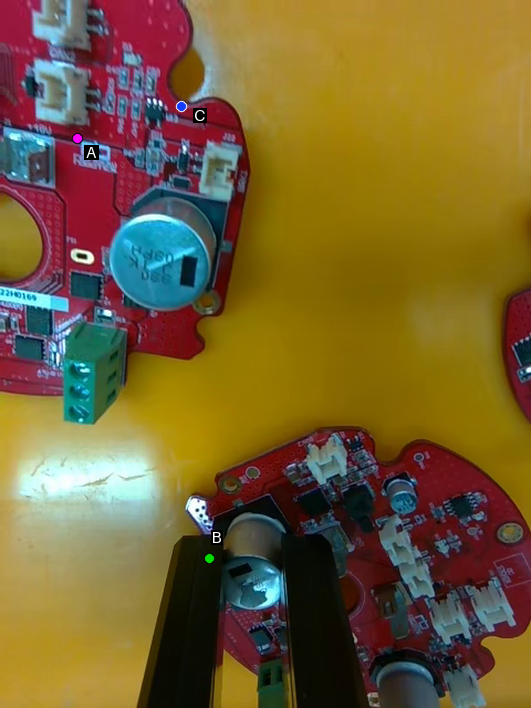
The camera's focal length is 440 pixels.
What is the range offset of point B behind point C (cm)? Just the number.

2.3

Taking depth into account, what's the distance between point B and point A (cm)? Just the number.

8.8

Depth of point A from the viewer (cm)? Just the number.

7.4

